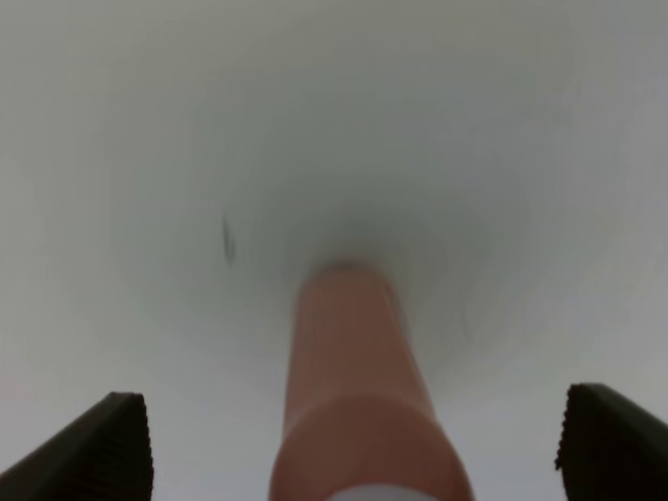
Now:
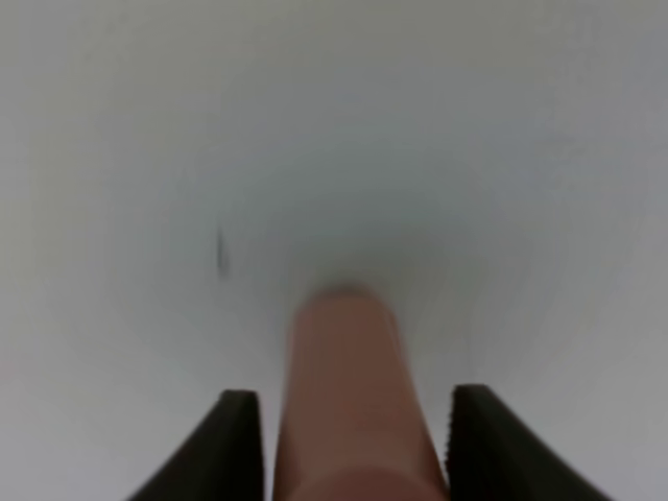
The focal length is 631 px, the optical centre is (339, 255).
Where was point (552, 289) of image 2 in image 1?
[538, 253]
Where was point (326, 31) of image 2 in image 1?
[308, 27]
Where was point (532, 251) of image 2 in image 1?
[517, 218]
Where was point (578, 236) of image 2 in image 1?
[559, 201]
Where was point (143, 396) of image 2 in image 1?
[164, 378]
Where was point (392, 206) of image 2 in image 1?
[382, 185]
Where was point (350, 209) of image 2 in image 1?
[343, 190]
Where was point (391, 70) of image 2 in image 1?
[372, 58]
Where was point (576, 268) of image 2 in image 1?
[559, 232]
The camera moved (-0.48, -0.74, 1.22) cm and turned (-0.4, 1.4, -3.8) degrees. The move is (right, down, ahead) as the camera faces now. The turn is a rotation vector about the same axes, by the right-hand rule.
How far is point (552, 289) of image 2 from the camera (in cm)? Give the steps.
Match in image 1: (538, 253)
Lens distortion: small
Without the rotation = (538, 253) rotated by (0.4, -1.4, 3.8) degrees = (521, 261)
Disparity in x = 521 - 552 = -31 px
Pixels from centre = 521 - 339 = 182 px
Depth = (focal length * move right - pixels from centre * move ahead) / disparity = (631 * (-0.48) - 182 * 1.22) / (-31) = (-302.88 - 222.04) / (-31) = -524.92 / (-31) = 16.9 cm
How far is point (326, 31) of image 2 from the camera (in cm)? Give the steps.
Match in image 1: (308, 27)
Lens distortion: small
Without the rotation = (308, 27) rotated by (0.4, -1.4, 3.8) degrees = (308, 20)
Disparity in x = 308 - 326 = -18 px
Pixels from centre = 308 - 339 = -31 px
Depth = (focal length * move right - pixels from centre * move ahead) / disparity = (631 * (-0.48) - (-31) * 1.22) / (-18) = (-302.88 - (-37.82)) / (-18) = -265.06 / (-18) = 14.7 cm
